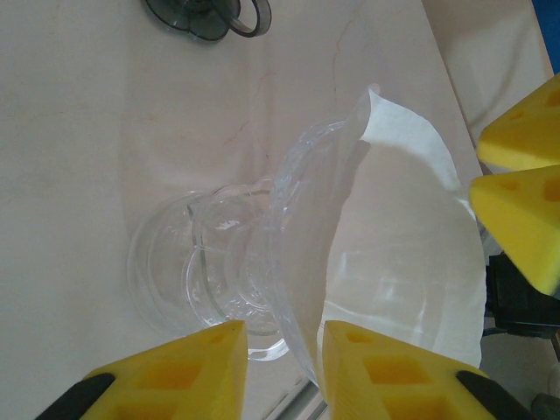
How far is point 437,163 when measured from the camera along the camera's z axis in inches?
5.55

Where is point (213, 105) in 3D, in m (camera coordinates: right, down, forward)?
(-0.057, -0.089, 0.294)

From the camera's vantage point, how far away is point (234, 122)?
30.3 cm

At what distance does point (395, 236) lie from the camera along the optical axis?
157 millimetres

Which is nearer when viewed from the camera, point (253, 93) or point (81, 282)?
point (81, 282)

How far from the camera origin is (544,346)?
2.174 ft

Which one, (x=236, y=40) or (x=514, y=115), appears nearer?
(x=514, y=115)

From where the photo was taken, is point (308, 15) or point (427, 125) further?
point (308, 15)

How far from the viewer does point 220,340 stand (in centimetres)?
7.8

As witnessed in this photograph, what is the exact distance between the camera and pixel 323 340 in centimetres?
9.3

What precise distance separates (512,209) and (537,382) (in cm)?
71.5

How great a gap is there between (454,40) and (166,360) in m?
0.713

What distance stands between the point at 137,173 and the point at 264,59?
17.4cm

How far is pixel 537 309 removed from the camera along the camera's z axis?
0.340 m

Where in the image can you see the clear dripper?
[219,279]

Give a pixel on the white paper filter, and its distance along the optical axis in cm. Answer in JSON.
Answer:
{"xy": [411, 263], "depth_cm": 15.4}

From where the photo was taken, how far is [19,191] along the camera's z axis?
0.202 metres

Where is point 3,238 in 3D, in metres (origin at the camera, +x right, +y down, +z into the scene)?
(-0.158, 0.016, 0.194)

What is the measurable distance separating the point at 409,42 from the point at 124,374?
590 mm
